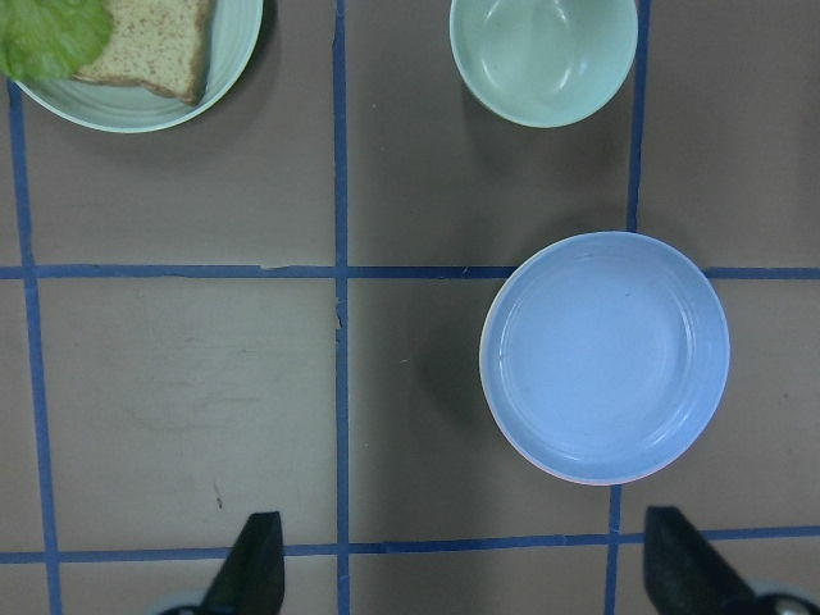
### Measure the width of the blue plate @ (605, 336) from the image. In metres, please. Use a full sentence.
In reality, the blue plate @ (605, 336) is 0.204 metres wide.

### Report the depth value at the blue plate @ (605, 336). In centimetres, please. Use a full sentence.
The camera is separated from the blue plate @ (605, 336) by 50.5 centimetres.

